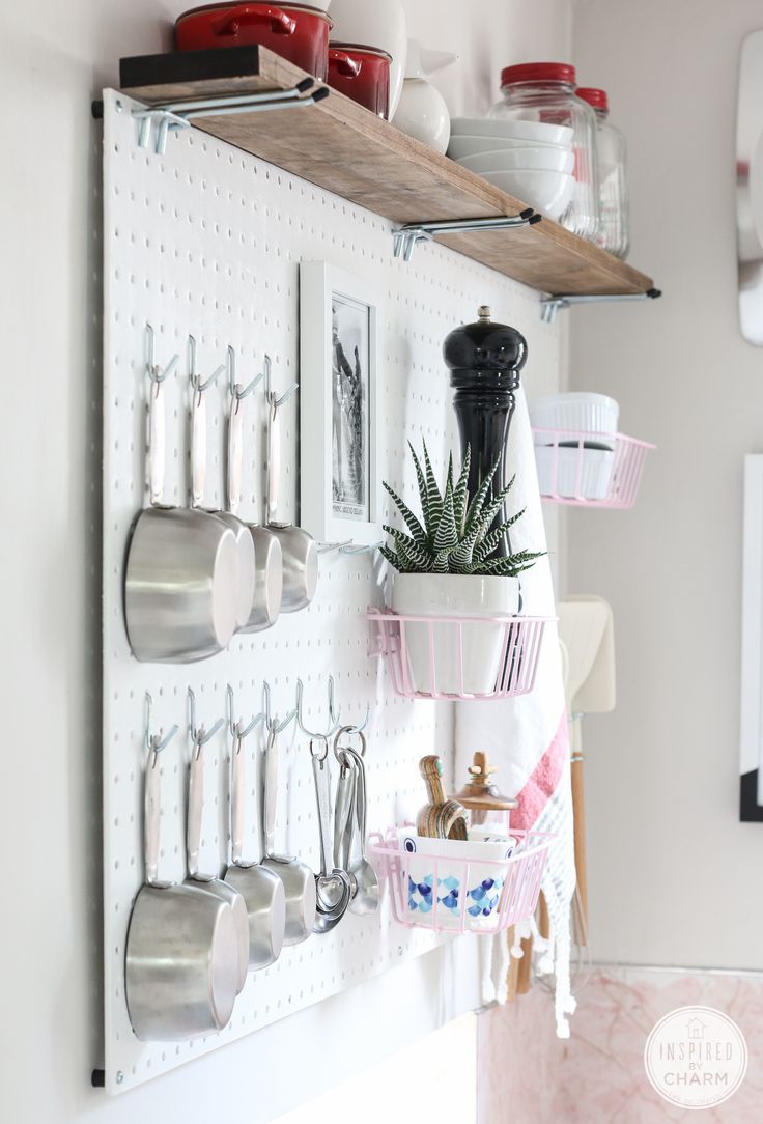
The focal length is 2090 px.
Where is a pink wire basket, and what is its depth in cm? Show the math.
Location: (460, 881)
Edges: (379, 874), (539, 883)
Span in the image = sqrt((539 - 379)**2 + (883 - 874)**2) = 160 px
Physical span ~ 11.4 cm
Distance from the camera = focal length * physical span / span in the image = 2090 * 11.4 / 160 = 148.9 cm
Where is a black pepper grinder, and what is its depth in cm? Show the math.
Location: (485, 395)
Edges: (483, 305), (495, 557)
Span in the image = sqrt((495 - 483)**2 + (557 - 305)**2) = 252 px
Physical span ~ 18.4 cm
Distance from the camera = focal length * physical span / span in the image = 2090 * 18.4 / 252 = 152.6 cm
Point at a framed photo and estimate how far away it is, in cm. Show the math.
Location: (337, 405)
Edges: (333, 267), (342, 540)
Span in the image = sqrt((342 - 333)**2 + (540 - 267)**2) = 273 px
Physical span ~ 18.6 cm
Distance from the camera = focal length * physical span / span in the image = 2090 * 18.6 / 273 = 142.4 cm
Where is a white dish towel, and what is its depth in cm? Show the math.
Location: (531, 738)
Edges: (521, 392), (562, 1035)
Span in the image = sqrt((562 - 521)**2 + (1035 - 392)**2) = 644 px
Physical span ~ 49.7 cm
Distance from the camera = focal length * physical span / span in the image = 2090 * 49.7 / 644 = 161.3 cm
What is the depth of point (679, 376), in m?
2.00
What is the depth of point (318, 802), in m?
1.40
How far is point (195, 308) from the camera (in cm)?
128.1
